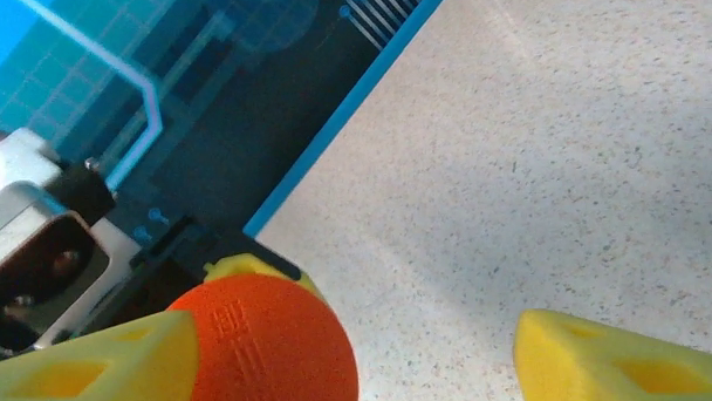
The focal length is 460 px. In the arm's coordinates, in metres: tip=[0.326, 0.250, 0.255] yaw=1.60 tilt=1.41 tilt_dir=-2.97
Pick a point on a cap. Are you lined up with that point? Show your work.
Cap: pixel (271, 358)
Going straight down, the gripper lands: below the image
Error right in the image ≈ -0.027 m
Error up in the image ≈ 0.005 m
Image right, in the arm's axes = (cos(yaw), sin(yaw)) = (cos(1.60), sin(1.60)) = (-0.029, 1.000)
Image up, in the arm's axes = (-sin(yaw), cos(yaw)) = (-1.000, -0.029)
Move = error right * image right + error up * image up = -0.027 * (-0.029, 1.000) + 0.005 * (-1.000, -0.029) = (-0.004, -0.027) m
Target = tip + move = (0.326, 0.250) + (-0.004, -0.027) = (0.322, 0.223) m
Length of the move = sqrt((-0.004)^2 + (-0.027)^2) = 0.027 m
Lined up (within 0.02 m)? 0.027 >= 0.02, so no
